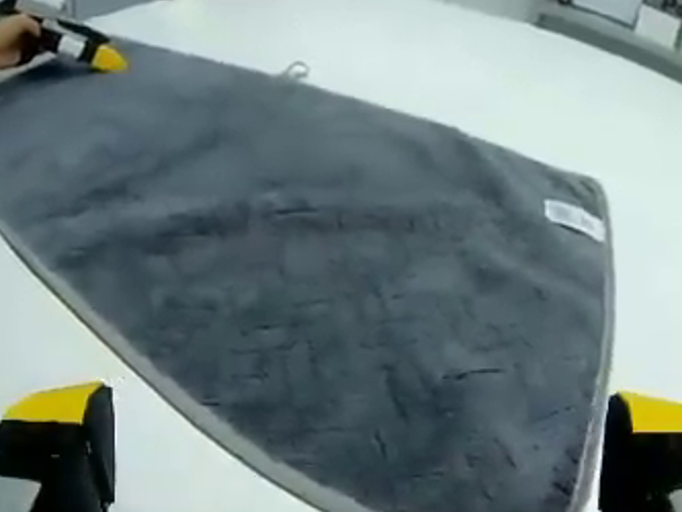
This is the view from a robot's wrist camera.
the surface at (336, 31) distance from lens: 631 mm.
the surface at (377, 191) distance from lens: 310 mm.
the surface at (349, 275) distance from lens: 251 mm.
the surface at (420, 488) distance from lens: 163 mm.
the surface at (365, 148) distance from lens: 353 mm.
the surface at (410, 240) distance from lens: 277 mm.
